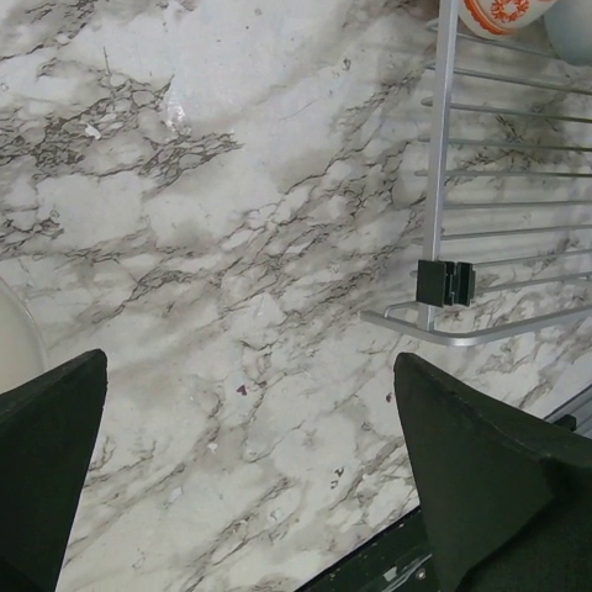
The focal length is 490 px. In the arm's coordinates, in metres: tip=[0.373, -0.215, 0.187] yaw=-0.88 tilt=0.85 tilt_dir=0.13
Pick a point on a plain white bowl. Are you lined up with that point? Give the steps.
Plain white bowl: pixel (590, 31)
Spot straight below the gripper: (116, 288)
Offset right in the image ≈ 0.336 m
Offset up in the image ≈ 0.178 m
Image right, in the arm's axes = (cos(yaw), sin(yaw)) = (cos(-0.88), sin(-0.88)) = (0.637, -0.771)
Image up, in the arm's axes = (-sin(yaw), cos(yaw)) = (0.771, 0.637)
Move = offset right × image right + offset up × image up = 0.336 × (0.637, -0.771) + 0.178 × (0.771, 0.637) = (0.351, -0.146) m
Target = tip + move = (0.373, -0.215) + (0.351, -0.146) = (0.724, -0.361) m
Distance to move = √(0.351² + (-0.146)²) = 0.380 m
Lined up (within 0.02 m)? 0.380 ≥ 0.02, so no
